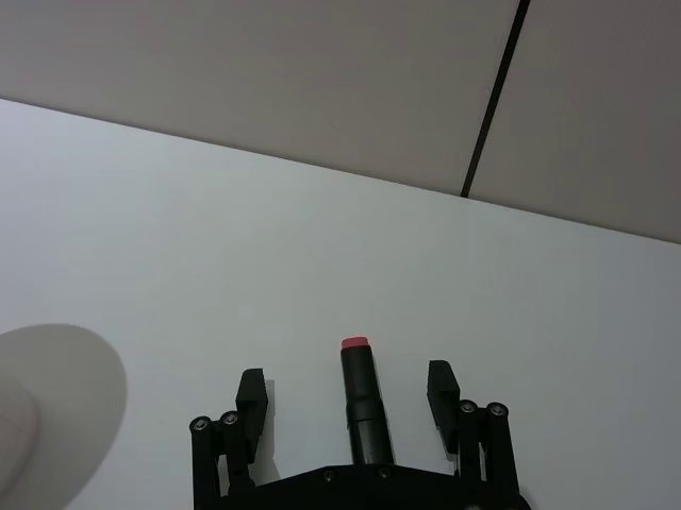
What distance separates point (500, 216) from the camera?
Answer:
In camera coordinates, point (500, 216) has a depth of 26 centimetres.
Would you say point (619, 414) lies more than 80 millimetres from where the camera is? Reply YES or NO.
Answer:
YES
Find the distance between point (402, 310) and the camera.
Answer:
From where the picture was taken, point (402, 310) is about 22 centimetres away.
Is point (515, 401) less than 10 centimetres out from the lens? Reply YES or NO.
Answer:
NO
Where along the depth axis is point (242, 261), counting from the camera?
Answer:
The estimated depth of point (242, 261) from the camera is 23 centimetres.
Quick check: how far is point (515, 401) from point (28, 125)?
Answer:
A string stretched from point (515, 401) to point (28, 125) would measure 37 centimetres.
